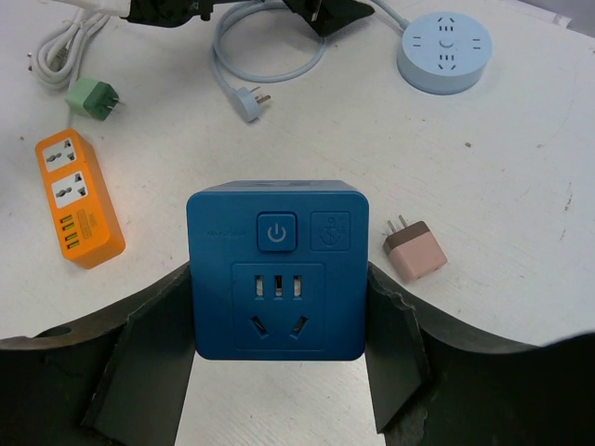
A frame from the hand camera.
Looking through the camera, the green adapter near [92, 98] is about 16.9 inches away.
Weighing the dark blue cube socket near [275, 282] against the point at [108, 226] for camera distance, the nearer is the dark blue cube socket near [275, 282].
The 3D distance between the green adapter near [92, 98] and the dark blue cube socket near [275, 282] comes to 16.8 inches.
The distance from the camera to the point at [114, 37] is 19.9 inches.
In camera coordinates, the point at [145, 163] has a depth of 16.5 inches.
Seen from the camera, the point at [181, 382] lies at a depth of 4.6 inches.
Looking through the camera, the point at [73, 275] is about 14.7 inches away.
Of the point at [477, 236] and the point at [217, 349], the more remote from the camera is the point at [477, 236].
